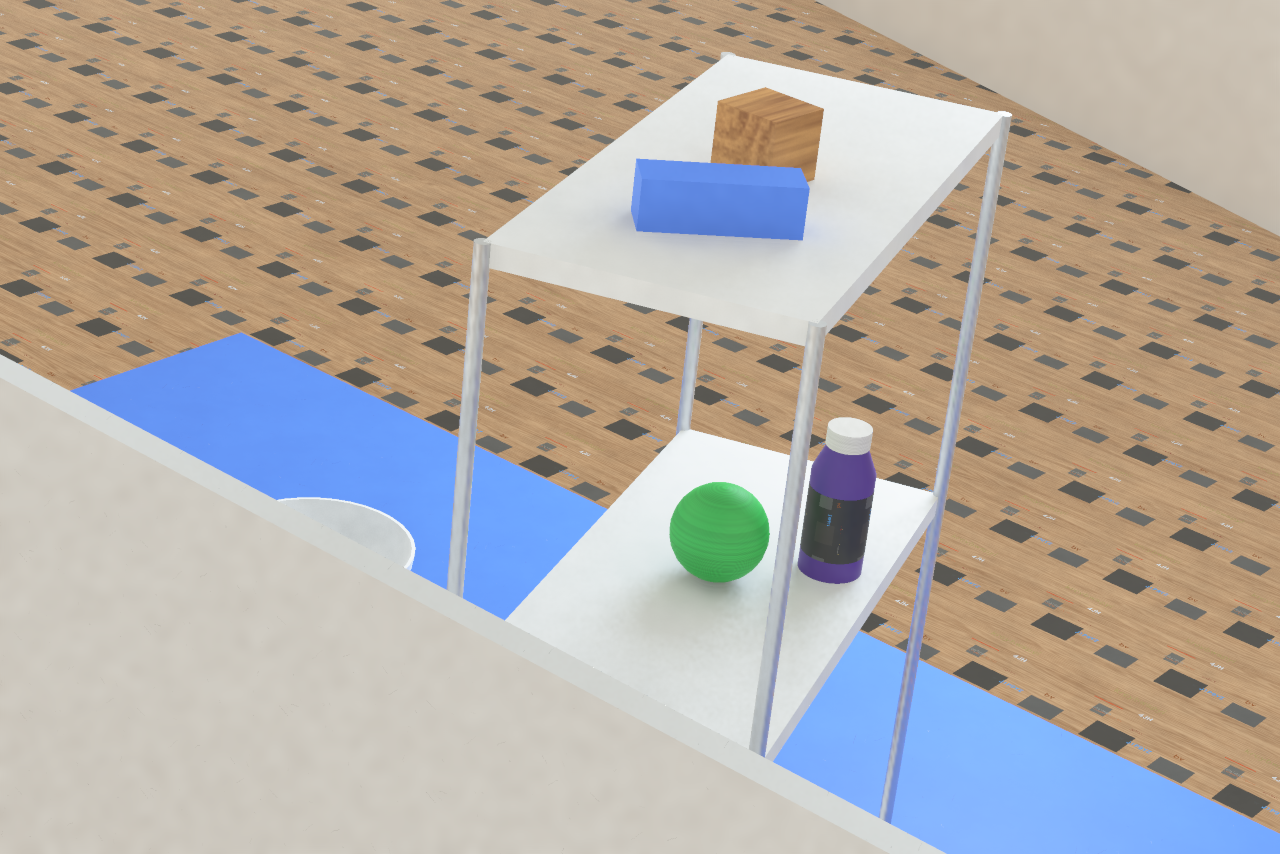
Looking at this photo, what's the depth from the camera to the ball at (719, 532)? About 1.71 metres
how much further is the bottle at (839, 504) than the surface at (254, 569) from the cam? About 0.29 metres
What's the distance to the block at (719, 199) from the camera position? About 1.51 metres
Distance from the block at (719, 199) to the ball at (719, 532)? About 0.28 metres
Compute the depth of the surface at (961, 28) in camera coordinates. About 6.64 metres
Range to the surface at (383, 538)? About 2.31 metres
